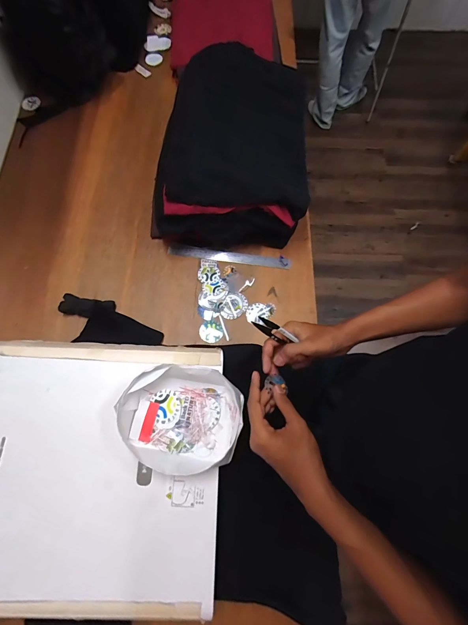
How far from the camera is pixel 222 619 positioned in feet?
1.82

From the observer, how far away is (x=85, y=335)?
0.74 metres

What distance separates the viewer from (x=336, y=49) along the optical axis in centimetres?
150.0

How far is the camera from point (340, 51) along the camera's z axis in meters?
1.53

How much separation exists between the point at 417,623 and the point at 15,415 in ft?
2.04

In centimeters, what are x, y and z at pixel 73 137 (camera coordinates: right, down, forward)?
(-47.3, -51.7, 89.5)

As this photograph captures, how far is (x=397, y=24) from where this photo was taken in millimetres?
1935

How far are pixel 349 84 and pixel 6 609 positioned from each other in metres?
2.49

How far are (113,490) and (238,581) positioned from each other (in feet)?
0.89

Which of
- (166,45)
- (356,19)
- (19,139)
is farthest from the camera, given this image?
(356,19)

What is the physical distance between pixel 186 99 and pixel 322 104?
1.29 meters

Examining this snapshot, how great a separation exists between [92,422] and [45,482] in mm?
107

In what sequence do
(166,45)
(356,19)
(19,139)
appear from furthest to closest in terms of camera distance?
1. (356,19)
2. (166,45)
3. (19,139)

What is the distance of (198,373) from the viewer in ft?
1.66

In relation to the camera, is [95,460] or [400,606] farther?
[95,460]

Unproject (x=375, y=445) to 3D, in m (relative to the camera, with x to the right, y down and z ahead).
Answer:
(0.187, 0.177, 0.402)

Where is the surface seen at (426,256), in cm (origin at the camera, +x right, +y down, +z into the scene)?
(107.0, -31.3, 168.5)

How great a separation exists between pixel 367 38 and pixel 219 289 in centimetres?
170.6

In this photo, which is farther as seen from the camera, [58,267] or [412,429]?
[58,267]

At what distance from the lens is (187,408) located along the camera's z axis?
1.694 ft

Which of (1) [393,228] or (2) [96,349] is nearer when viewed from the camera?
(2) [96,349]

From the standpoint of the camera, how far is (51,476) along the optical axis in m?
0.49

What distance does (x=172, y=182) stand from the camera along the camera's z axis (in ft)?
2.21
